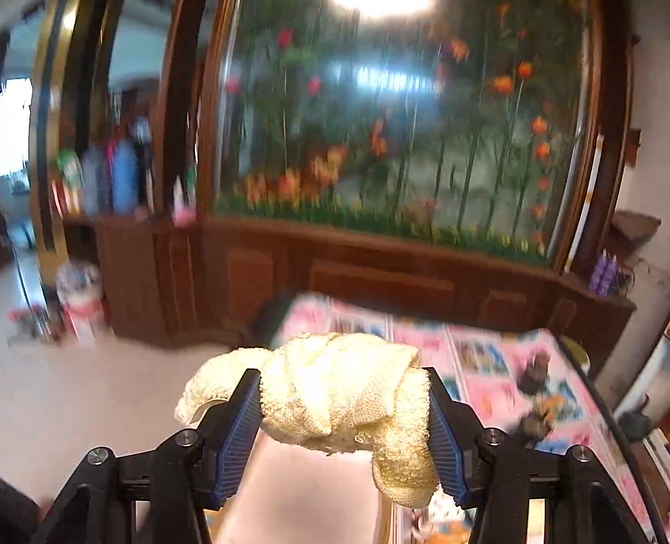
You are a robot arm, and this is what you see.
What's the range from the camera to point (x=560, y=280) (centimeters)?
138.3 cm
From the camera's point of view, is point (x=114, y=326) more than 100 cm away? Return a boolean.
true
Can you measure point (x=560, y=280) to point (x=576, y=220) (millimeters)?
330 mm
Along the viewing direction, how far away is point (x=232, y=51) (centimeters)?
119.9 cm
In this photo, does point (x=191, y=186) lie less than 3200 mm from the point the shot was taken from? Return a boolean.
true
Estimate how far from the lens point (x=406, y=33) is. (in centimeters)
110.3 cm
